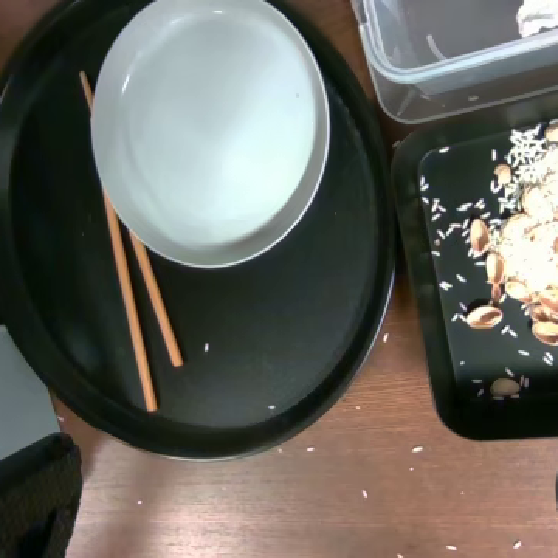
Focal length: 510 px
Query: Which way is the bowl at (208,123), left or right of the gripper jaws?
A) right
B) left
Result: B)
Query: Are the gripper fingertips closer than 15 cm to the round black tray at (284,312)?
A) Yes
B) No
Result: B)
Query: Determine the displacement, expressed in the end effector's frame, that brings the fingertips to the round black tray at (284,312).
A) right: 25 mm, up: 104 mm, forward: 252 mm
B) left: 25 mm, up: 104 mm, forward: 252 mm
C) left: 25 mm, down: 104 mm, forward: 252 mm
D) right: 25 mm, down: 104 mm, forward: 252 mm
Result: C)
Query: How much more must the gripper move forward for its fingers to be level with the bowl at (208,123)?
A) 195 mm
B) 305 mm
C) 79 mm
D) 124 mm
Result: B)
